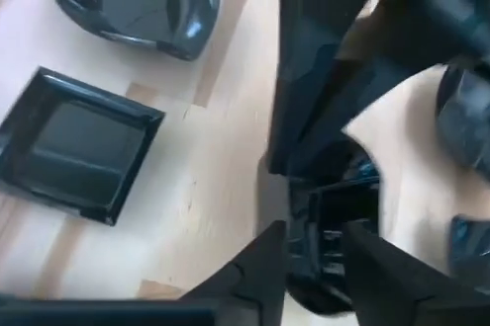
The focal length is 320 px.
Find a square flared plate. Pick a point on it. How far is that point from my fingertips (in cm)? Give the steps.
Where the fingertips would meet: at (316, 233), depth ≈ 10.9 cm
Square flared plate: at (62, 156), depth ≈ 15.7 cm
Ahead = object depth - fingertip depth = 15.7 - 10.9 = 4.8 cm
Right of the fingertips ≈ -12.1 cm
Down from the fingertips ≈ -3.0 cm
Distance = sqrt(ahead^2 + right^2 + down^2) = sqrt(4.8^2 + (-12.1)^2 + (-3.0)^2) = 13.4 cm
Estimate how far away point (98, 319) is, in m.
0.04
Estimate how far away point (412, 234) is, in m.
0.21
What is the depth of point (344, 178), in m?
0.13
